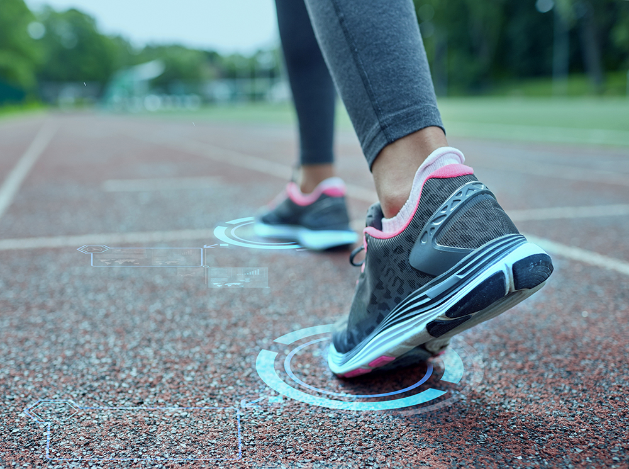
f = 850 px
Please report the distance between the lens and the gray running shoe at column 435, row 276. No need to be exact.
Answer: From the look of it, the gray running shoe at column 435, row 276 is 32 inches from the camera.
